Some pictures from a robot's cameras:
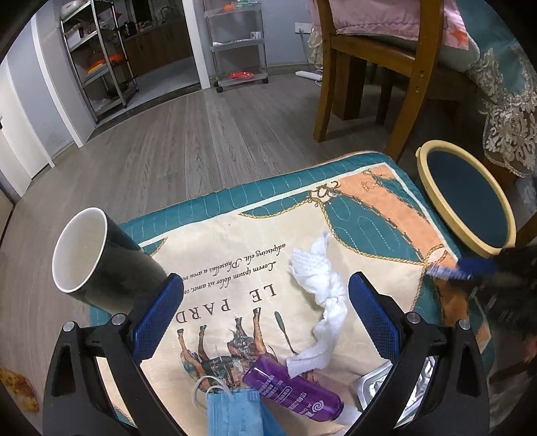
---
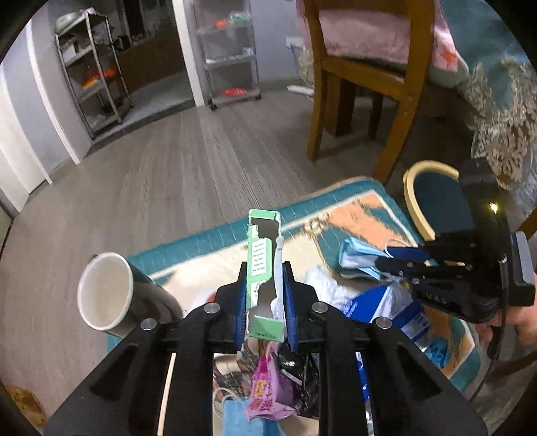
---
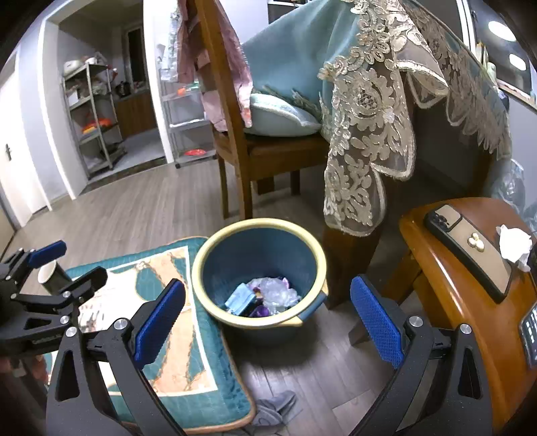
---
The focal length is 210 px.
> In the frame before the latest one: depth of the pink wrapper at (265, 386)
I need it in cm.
approximately 14.7 centimeters
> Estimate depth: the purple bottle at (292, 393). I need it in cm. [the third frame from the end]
approximately 12.4 centimeters
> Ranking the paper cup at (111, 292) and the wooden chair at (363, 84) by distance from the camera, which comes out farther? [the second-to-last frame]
the wooden chair
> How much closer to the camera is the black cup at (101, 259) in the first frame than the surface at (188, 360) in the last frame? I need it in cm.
15.5 centimeters
